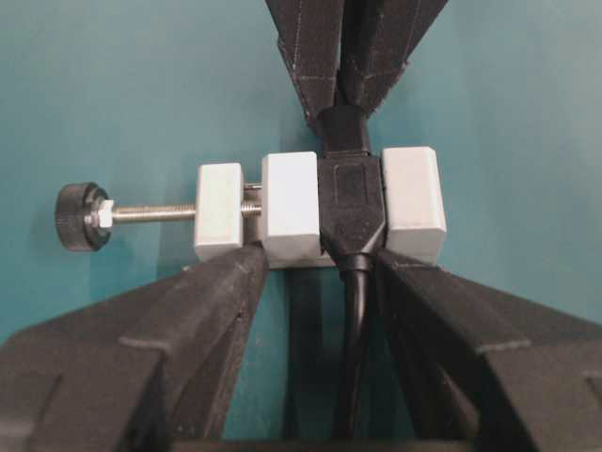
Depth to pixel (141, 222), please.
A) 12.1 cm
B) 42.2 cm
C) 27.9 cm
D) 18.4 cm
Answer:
D
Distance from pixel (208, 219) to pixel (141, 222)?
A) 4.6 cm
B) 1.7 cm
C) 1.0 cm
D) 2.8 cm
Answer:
D
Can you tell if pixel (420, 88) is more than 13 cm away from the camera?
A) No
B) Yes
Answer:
B
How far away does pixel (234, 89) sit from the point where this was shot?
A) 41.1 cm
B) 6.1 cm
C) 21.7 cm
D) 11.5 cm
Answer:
C
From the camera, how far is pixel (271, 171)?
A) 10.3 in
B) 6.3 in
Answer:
B
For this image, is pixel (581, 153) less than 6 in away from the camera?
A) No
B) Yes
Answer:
A
